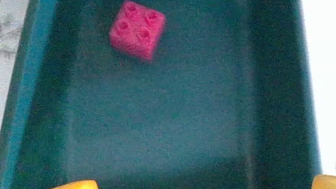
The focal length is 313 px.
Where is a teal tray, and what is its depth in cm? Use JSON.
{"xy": [181, 127], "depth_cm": 22.9}
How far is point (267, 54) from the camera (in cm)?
23.6
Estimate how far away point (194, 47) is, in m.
0.253
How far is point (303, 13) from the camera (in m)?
0.207
